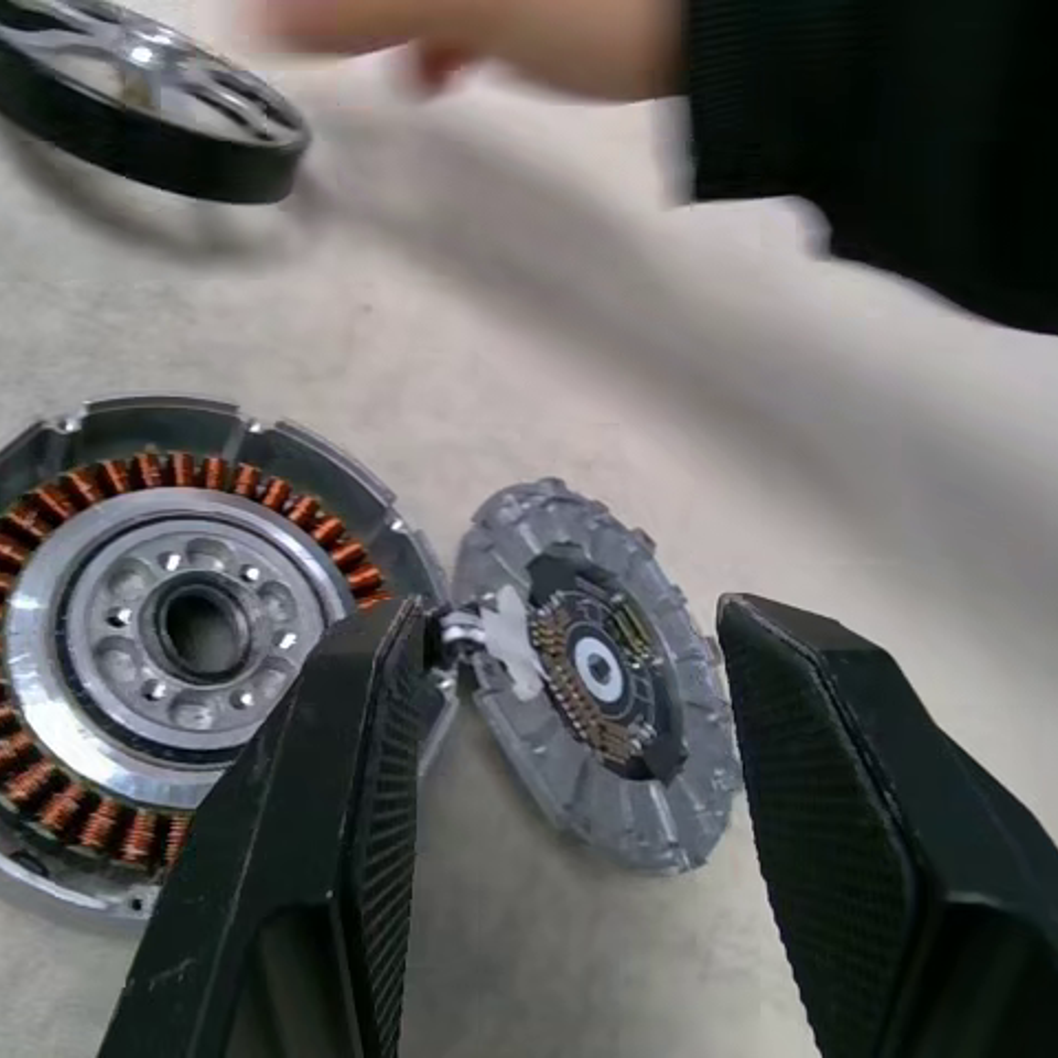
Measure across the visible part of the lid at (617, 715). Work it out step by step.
True size ≈ 8.6 cm
Edges: (489, 498), (703, 860)
Apparent size = √((703 − 489)² + (860 − 498)²) = 421 px
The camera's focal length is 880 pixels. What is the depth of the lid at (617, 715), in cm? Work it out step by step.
Depth = focal length × true size / apparent size = 880 × 8.6 / 421 = 18.0 cm
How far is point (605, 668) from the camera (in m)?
0.193
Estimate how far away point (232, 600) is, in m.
0.152
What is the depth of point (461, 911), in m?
0.162
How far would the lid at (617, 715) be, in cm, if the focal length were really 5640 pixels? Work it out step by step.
Depth = focal length × true size / apparent size = 5640 × 8.6 / 421 = 115.2 cm
